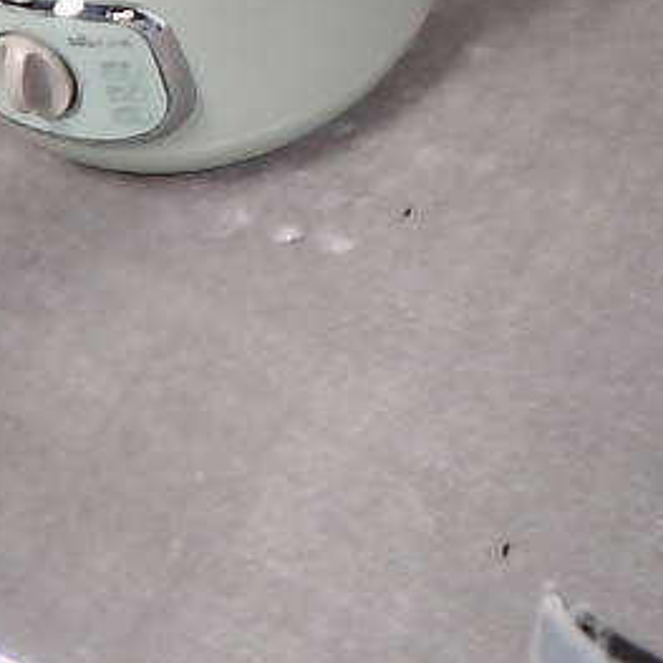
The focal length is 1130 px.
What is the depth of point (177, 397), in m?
0.477
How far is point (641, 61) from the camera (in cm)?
52.1
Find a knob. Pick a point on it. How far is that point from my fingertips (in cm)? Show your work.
Where the fingertips would meet: pixel (205, 626), depth ≈ 13.4 cm
Knob: pixel (39, 81), depth ≈ 46.5 cm
Ahead = object depth - fingertip depth = 46.5 - 13.4 = 33.1 cm
Right of the fingertips ≈ -6.8 cm
Down from the fingertips ≈ -15.9 cm
Total distance = √(ahead² + right² + down²) = √(33.1² + (-6.8)² + (-15.9)²) = 37.3 cm
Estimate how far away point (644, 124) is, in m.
0.503
